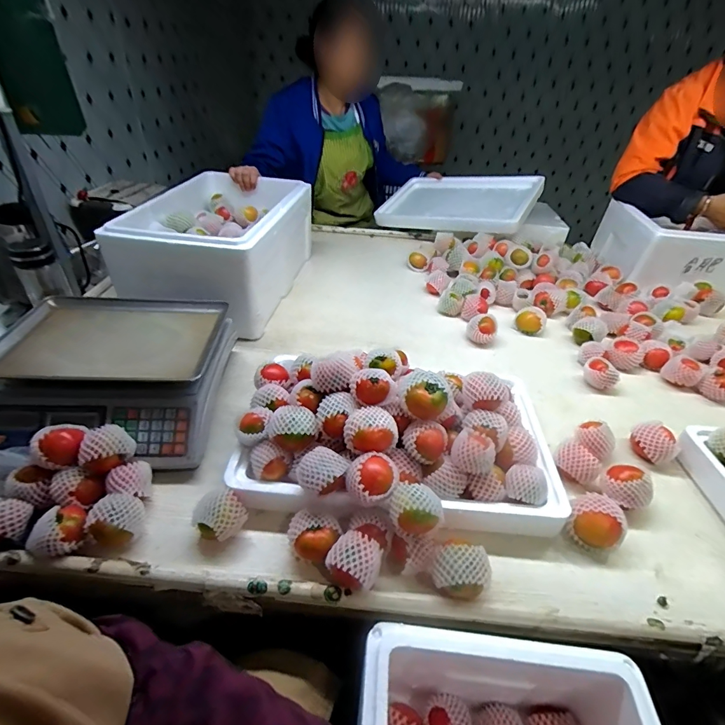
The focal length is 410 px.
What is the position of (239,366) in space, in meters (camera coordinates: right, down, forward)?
(-0.256, 0.009, 0.845)

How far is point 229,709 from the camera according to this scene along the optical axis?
0.306 meters

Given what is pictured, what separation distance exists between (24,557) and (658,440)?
0.927 m

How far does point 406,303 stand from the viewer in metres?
1.098

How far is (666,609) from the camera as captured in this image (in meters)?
0.492

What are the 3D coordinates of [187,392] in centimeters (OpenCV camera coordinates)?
(-26.9, 4.5, 62.2)

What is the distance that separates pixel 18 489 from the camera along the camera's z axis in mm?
544

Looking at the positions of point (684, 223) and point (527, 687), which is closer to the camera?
point (527, 687)

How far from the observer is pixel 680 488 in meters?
0.657

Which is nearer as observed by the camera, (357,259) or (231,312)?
(231,312)

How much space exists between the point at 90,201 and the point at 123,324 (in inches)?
28.08

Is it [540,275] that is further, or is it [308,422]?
[540,275]

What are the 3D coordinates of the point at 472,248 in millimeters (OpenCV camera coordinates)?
(325, -338, 1201)

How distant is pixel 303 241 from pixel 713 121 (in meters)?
1.263

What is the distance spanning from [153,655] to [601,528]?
20.57 inches

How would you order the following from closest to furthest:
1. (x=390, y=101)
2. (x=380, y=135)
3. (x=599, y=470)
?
(x=599, y=470) → (x=380, y=135) → (x=390, y=101)

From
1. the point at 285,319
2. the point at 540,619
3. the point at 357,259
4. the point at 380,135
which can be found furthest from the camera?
the point at 380,135

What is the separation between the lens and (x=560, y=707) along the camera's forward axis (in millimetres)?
503

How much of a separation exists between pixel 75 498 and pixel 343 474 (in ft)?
1.161

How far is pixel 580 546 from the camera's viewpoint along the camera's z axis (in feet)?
1.803

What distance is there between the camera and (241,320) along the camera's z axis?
82.9 cm

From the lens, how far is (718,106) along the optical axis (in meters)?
1.221

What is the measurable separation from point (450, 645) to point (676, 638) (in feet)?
0.858
